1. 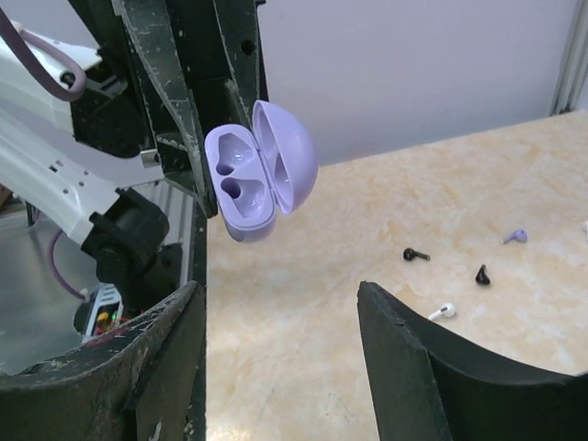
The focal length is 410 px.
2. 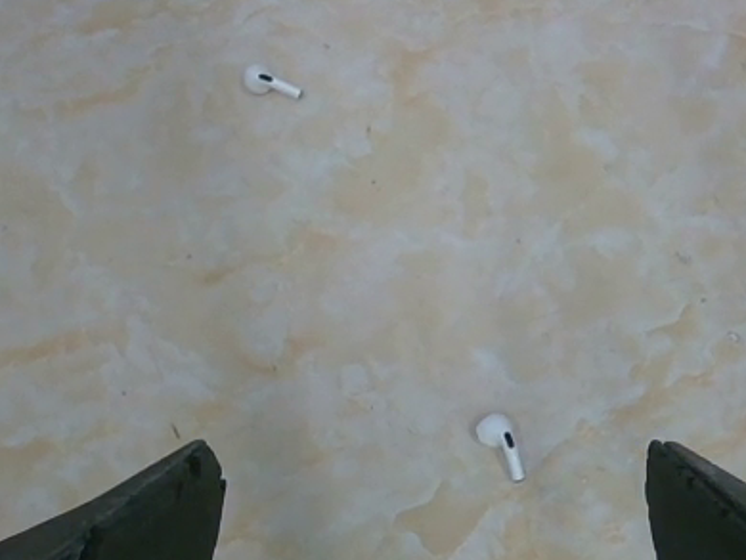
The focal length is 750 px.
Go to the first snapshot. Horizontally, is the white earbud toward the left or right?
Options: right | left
right
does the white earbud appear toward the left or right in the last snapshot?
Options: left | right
right
